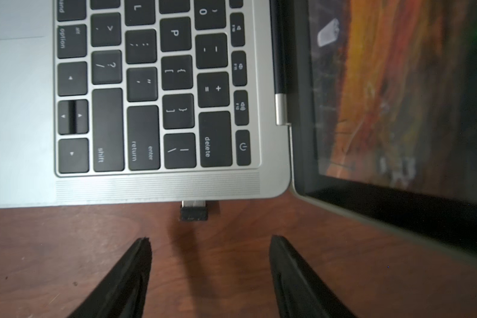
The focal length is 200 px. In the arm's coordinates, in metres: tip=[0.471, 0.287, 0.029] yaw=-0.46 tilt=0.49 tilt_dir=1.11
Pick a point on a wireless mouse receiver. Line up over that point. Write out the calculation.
Wireless mouse receiver: pixel (194, 211)
Going straight down, the gripper lands at: (214, 234)
Gap right in the picture ≈ -0.010 m
Gap up in the picture ≈ 0.014 m
Picture right, in the arm's axes = (cos(yaw), sin(yaw)) = (cos(-0.46), sin(-0.46)) = (0.896, -0.444)
Picture up, in the arm's axes = (-sin(yaw), cos(yaw)) = (0.444, 0.896)
Move = gap right * picture right + gap up * picture up = -0.010 * (0.896, -0.444) + 0.014 * (0.444, 0.896) = (-0.003, 0.017) m
Goal = tip + move = (0.471, 0.287) + (-0.003, 0.017) = (0.468, 0.304) m
Distance to move = sqrt((-0.003)^2 + 0.017^2) = 0.017 m
Lined up before the move (within 0.02 m)? 0.017 < 0.02, so yes
